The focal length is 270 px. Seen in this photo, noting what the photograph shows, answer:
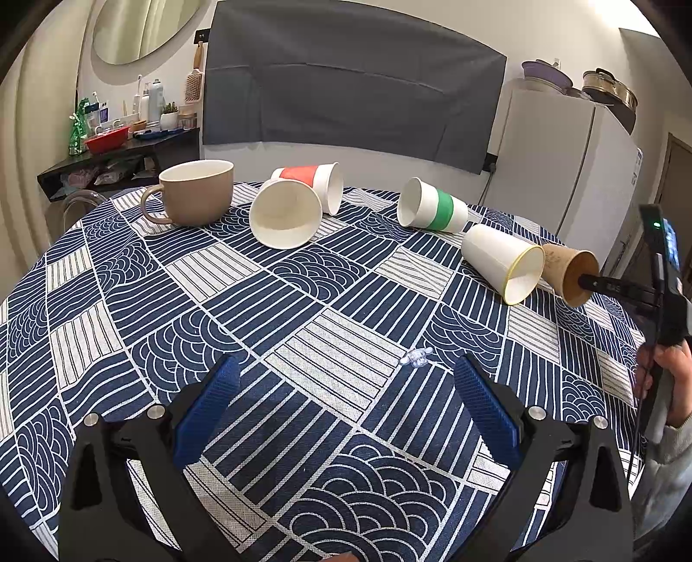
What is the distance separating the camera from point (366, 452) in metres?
0.13

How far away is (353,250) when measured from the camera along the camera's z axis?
0.977ft

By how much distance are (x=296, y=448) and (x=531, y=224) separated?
70.3 cm

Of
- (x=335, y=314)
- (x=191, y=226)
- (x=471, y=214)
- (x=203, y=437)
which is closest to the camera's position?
(x=203, y=437)

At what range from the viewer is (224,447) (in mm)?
113

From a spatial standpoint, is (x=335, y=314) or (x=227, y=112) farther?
(x=227, y=112)

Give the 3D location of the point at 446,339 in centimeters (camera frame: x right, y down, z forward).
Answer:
(8.4, 4.8, 20.7)

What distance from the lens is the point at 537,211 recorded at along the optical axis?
2.588 feet

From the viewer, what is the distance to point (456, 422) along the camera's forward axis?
14.6 centimetres

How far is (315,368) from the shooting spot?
169 mm

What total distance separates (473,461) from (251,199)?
41.4cm

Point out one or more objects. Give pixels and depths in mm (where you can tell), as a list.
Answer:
- plain white cup (285, 215): 277 mm
- upright beige mug (194, 190): 251 mm
- red-banded cup (312, 182)
- brown cup (567, 272)
- green-banded cup (432, 207): 338 mm

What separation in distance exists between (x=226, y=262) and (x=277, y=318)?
9.2cm

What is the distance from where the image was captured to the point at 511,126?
851mm

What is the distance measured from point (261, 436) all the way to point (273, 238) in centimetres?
20.3

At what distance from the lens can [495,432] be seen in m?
0.07

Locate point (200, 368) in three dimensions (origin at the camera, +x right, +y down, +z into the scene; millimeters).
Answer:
(-94, 57, 149)

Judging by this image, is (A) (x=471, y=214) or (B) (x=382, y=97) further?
(B) (x=382, y=97)
